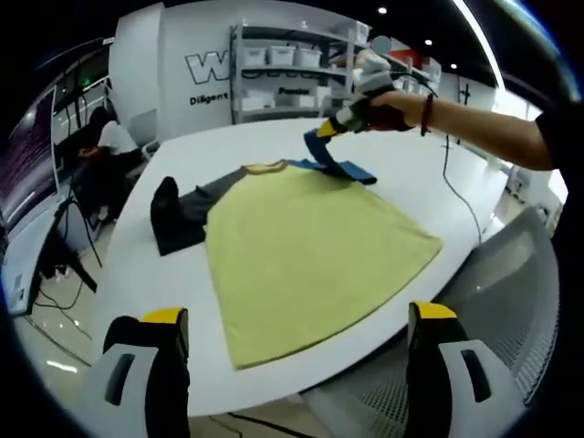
<question>How far back from the lens is the dark grey sleeve located at (177, 214), in inches? No need to be exact. Use a full sentence.</question>
<answer>The dark grey sleeve located at (177, 214) is at a depth of 11 inches.</answer>
<question>What's the as-the-crow-flies distance from the table located at (401, 163) to the garment located at (306, 256), in inches? No need to be exact. Use a full sentence.</question>
<answer>The garment located at (306, 256) lies at a distance from the table located at (401, 163) of about 21 inches.</answer>
<question>Check whether the distance from the camera to the garment located at (306, 256) exceeds 20 inches. (Y/N)</question>
<answer>N</answer>
<question>Determine whether the table located at (401, 163) or the spot at pixel (307, 184) is closer to the camera. Use a full sentence.</question>
<answer>In the depth comparison of the table located at (401, 163) and the spot at pixel (307, 184), the closer one is the spot at pixel (307, 184).</answer>
<question>how far away is the spot at pixel (399, 233) from the camera in this shot
Use inches. No need to be exact. Use a full sentence.</question>
<answer>The spot at pixel (399, 233) appears at a camera distance of 12 inches.</answer>
<question>Length of the straight line joining the dark grey sleeve located at (177, 214) and the spot at pixel (289, 376), in inches? No need to be exact. Use a full sentence.</question>
<answer>The 3D distance between the dark grey sleeve located at (177, 214) and the spot at pixel (289, 376) comes to 11 inches.</answer>
<question>Tell me how far into the scene the spot at pixel (268, 63) sits, measured from the camera. Use inches. No need to be exact. Use a full sentence.</question>
<answer>Looking through the camera, the spot at pixel (268, 63) is about 67 inches away.</answer>
